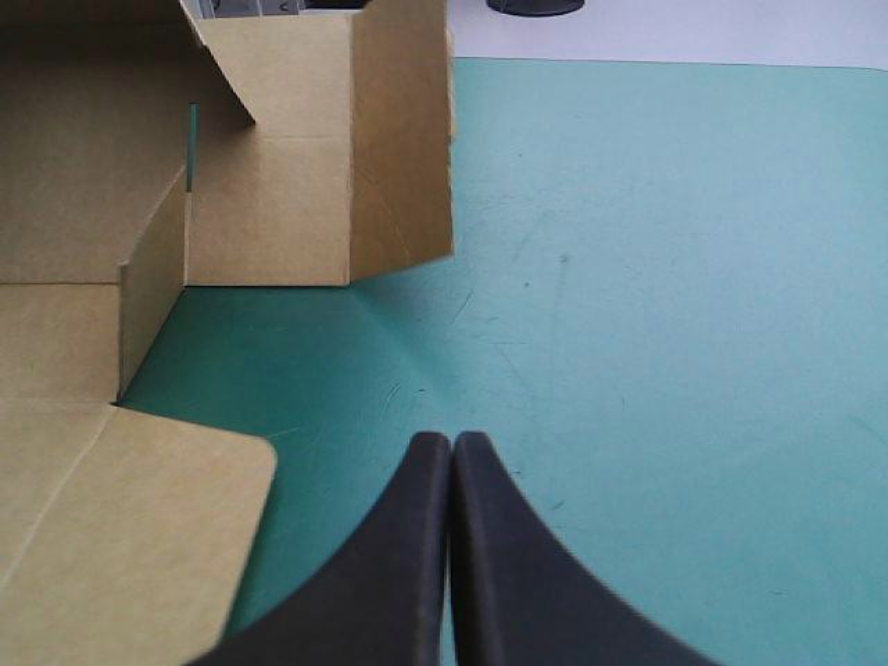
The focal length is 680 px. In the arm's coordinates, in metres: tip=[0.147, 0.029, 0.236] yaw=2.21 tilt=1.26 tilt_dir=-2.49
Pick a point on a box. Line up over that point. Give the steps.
Box: pixel (265, 210)
Spot straight below the gripper: below the image
Error right in the image ~ -0.122 m
Error up in the image ~ 0.304 m
Image right, in the arm's axes = (cos(yaw), sin(yaw)) = (cos(2.21), sin(2.21)) = (-0.597, 0.803)
Image up, in the arm's axes = (-sin(yaw), cos(yaw)) = (-0.803, -0.597)
Move = error right * image right + error up * image up = -0.122 * (-0.597, 0.803) + 0.304 * (-0.803, -0.597) = (-0.171, -0.279) m
New position = tip + move = (0.147, 0.029) + (-0.171, -0.279) = (-0.024, -0.250) m
Length of the move = sqrt((-0.171)**2 + (-0.279)**2) = 0.327 m
Lined up to begin with (within 0.02 m)? 0.327 >= 0.02, so no
